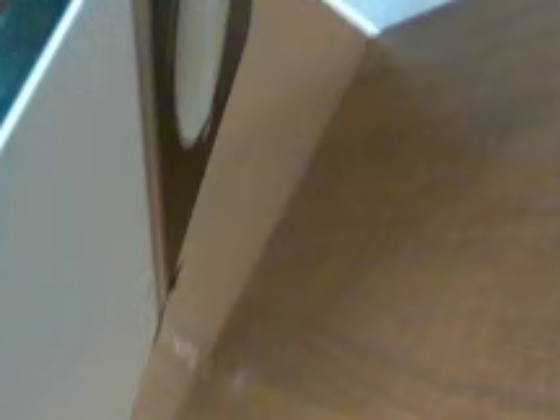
Prompt: Quick one: the point at x=138, y=294 nearer the lens than the point at x=491, y=403?
Response: yes

Prompt: Give me the depth of the point at x=379, y=190. Measure in cm.
Response: 75.0

Prompt: Which is the far one, the point at x=444, y=55 or the point at x=286, y=120?
Response: point at x=286, y=120

Prompt: quick check: the point at x=408, y=60 or the point at x=527, y=175 closer to cam?
Response: point at x=527, y=175

Prompt: I'm wondering how far the point at x=444, y=55 is from the point at x=527, y=175. Measure in cm.
Response: 23.9

Prompt: how far is the point at x=491, y=403 from the point at x=286, y=120 in real life
Measure in cm.
Response: 49.8

